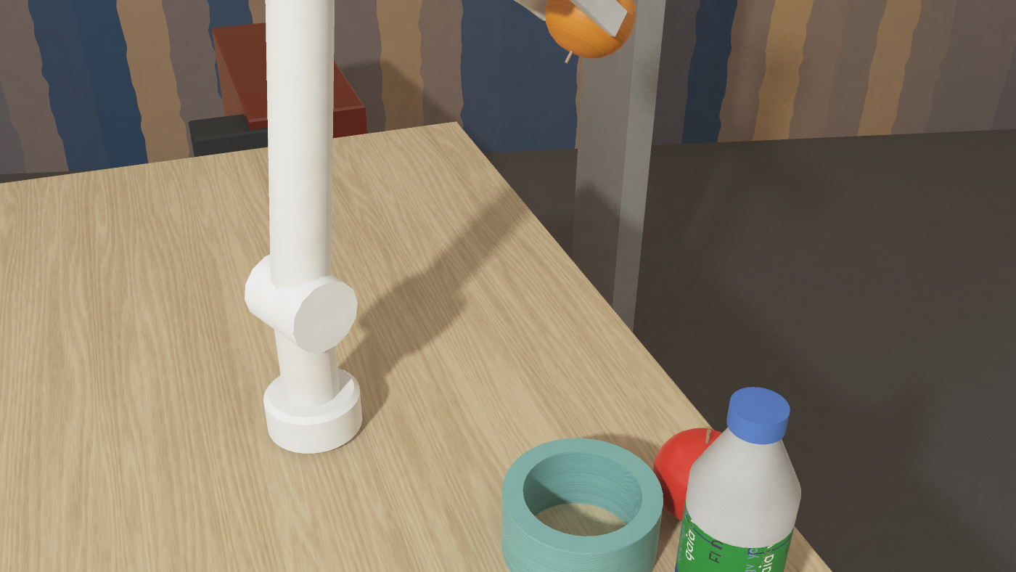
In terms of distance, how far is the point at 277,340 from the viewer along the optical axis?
698mm

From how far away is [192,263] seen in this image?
950mm

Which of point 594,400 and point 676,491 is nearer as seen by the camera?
point 676,491

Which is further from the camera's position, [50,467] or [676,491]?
[50,467]

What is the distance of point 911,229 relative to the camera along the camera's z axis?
2721 mm

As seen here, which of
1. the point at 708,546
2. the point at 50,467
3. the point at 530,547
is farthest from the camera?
the point at 50,467

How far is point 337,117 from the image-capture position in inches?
68.51

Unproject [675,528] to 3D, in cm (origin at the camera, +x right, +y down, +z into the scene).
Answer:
(11.3, 16.4, 67.0)

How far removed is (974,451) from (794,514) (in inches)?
64.86

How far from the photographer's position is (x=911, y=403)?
207.9cm

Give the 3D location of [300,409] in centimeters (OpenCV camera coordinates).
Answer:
(-15.0, 8.9, 71.6)

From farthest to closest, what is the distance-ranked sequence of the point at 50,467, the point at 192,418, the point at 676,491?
the point at 192,418, the point at 50,467, the point at 676,491

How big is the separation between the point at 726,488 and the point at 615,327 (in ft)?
1.205

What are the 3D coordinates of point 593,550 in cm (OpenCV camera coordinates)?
(5.1, 15.7, 58.9)

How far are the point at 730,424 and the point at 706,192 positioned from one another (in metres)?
2.453

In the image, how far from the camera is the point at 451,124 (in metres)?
1.240

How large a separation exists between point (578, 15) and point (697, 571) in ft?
1.410

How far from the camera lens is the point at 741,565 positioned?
52.4cm

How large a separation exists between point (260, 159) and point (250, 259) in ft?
0.748

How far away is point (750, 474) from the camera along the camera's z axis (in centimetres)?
50.4

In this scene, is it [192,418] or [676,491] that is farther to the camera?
[192,418]

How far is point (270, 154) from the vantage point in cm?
63.0

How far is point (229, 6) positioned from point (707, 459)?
2555mm
